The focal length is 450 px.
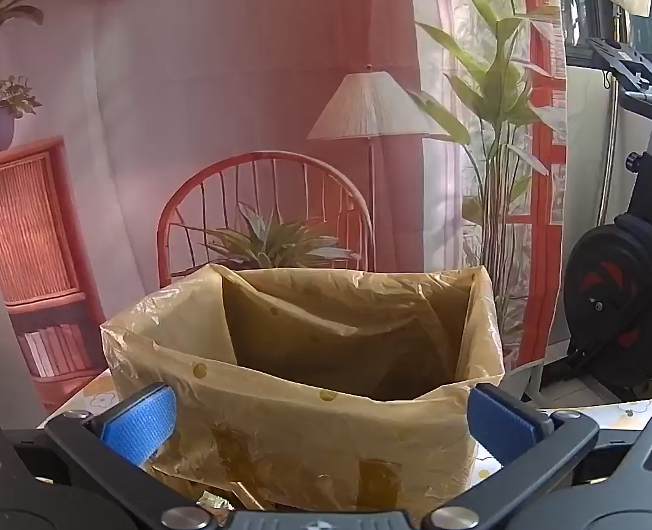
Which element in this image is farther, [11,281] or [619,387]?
[619,387]

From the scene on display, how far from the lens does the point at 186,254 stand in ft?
2.66

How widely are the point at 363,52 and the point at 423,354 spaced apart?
22.56 inches

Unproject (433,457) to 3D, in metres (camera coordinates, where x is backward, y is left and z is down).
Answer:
(-0.258, -0.066, 0.118)

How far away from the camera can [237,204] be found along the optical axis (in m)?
0.80

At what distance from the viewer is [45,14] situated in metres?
0.60

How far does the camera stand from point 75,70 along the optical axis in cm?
64.8

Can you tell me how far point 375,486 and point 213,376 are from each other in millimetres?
132

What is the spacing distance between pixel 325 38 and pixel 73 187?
514mm

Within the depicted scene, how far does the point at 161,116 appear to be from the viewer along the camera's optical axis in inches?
28.28

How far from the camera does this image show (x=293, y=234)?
84.9 centimetres

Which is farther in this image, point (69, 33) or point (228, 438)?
point (69, 33)

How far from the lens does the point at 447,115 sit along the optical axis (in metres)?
0.85

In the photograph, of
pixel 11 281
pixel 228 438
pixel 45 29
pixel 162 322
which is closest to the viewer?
pixel 228 438

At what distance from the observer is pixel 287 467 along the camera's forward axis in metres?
0.30

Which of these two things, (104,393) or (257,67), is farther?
(257,67)

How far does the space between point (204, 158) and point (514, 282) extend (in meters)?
0.74

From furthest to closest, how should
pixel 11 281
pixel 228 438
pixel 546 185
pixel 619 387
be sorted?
1. pixel 619 387
2. pixel 546 185
3. pixel 11 281
4. pixel 228 438

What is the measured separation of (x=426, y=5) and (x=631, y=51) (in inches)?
27.17

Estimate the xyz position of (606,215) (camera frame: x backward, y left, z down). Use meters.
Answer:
(-1.362, -0.969, -0.174)

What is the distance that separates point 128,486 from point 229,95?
30.01 inches

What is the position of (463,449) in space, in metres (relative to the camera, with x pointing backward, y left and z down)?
(-0.250, -0.083, 0.110)

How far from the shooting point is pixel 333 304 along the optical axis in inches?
18.63
